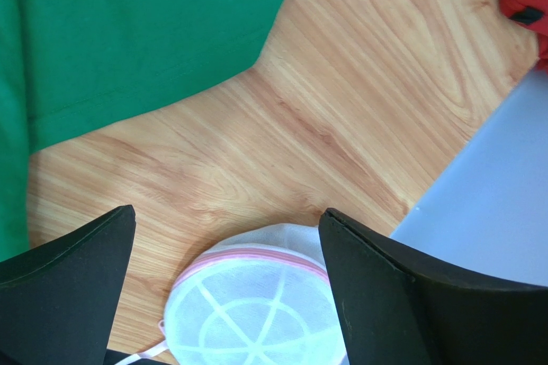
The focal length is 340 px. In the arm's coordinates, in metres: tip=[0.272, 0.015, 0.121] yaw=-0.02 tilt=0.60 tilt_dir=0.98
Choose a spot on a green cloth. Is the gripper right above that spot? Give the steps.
Green cloth: at (32, 62)
Going straight down, the gripper lands at: (174, 144)
Offset right in the image: about -0.079 m
Offset up in the image: about 0.059 m
Image right, in the arm's axes = (cos(yaw), sin(yaw)) = (cos(-0.02), sin(-0.02)) = (1.000, -0.020)
Image up, in the arm's axes = (-sin(yaw), cos(yaw)) = (0.020, 1.000)
Move = offset right * image right + offset up * image up = -0.079 * (1.000, -0.020) + 0.059 * (0.020, 1.000) = (-0.078, 0.061) m
Target = tip + move = (0.272, 0.015) + (-0.078, 0.061) = (0.194, 0.076) m
Distance to move = sqrt((-0.078)^2 + 0.061^2) = 0.099 m
Lined up (within 0.02 m)? 0.099 >= 0.02, so no
